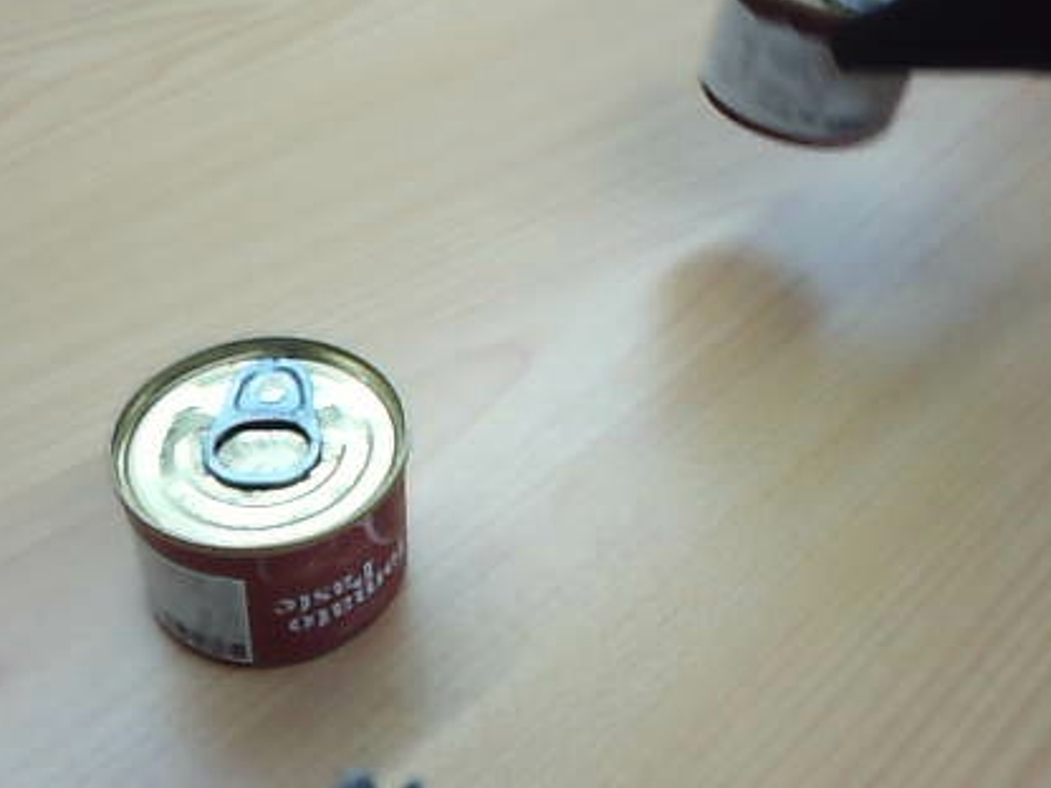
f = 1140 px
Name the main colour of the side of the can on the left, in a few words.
Dark red
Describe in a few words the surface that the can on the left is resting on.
Pale wood-grain surface
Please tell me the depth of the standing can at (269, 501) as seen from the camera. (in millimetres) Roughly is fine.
approx. 203 millimeters
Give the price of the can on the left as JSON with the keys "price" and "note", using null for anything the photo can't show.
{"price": null, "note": "The price can't be told from the photo."}
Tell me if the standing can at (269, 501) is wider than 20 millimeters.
yes
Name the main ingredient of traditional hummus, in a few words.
Chickpeas
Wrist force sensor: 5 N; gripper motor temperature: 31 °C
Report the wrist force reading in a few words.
5 N
